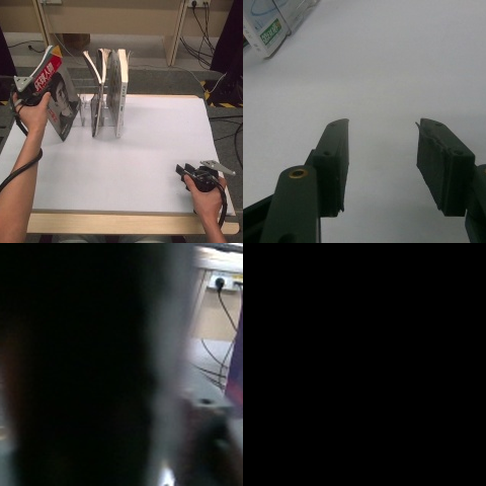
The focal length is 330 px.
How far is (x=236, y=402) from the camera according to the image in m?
0.267

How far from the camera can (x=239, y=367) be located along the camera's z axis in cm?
25.6

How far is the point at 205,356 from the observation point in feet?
6.768

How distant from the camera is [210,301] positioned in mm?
1564

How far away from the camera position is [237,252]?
162.8 cm

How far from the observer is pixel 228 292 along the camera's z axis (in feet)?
5.085
